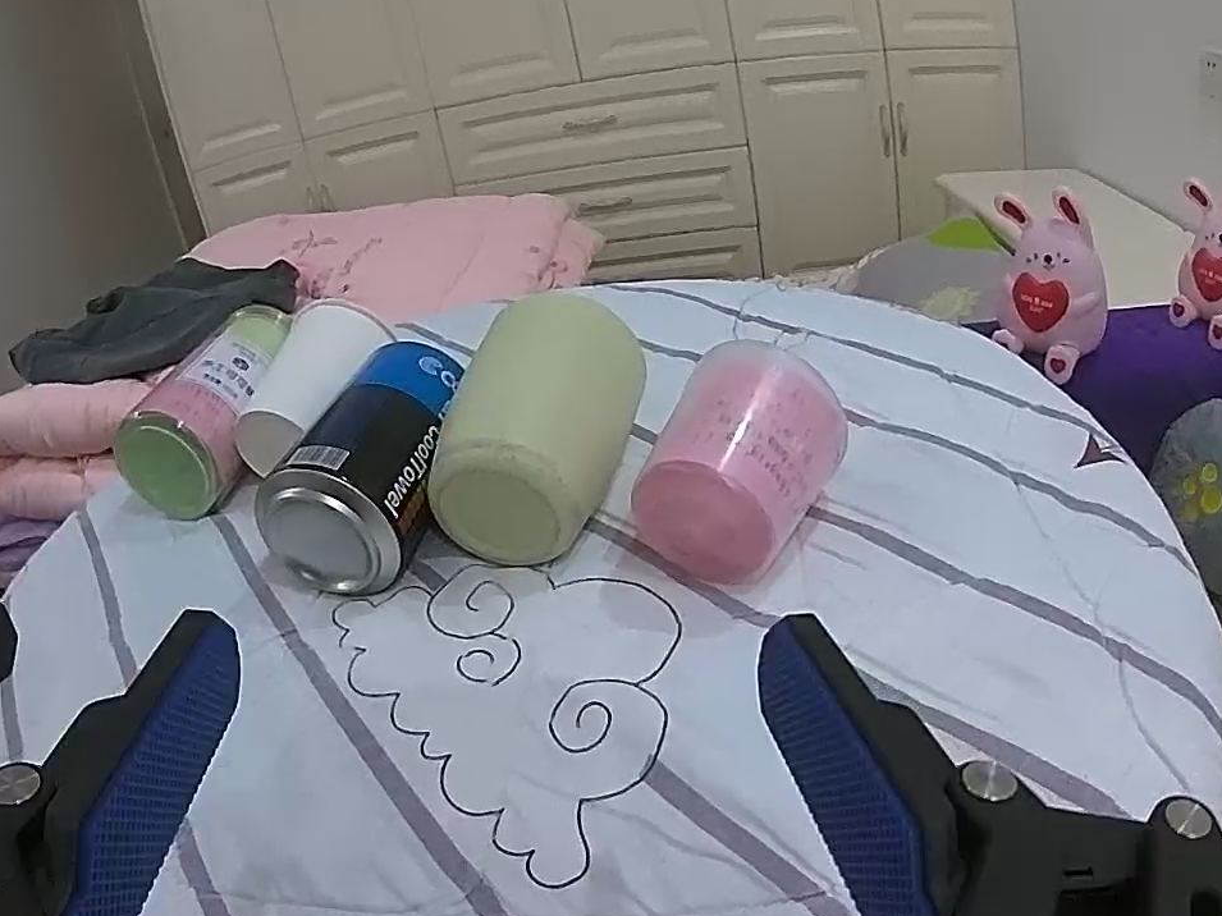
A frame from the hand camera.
Query: depth from camera for the light green cup near (541, 415)
Result: 293 millimeters
Query: Grasp planning: width of the light green cup near (541, 415)?
Result: 70 millimeters
Query: Need depth of the white paper cup near (334, 334) from the camera.
Result: 416 millimeters
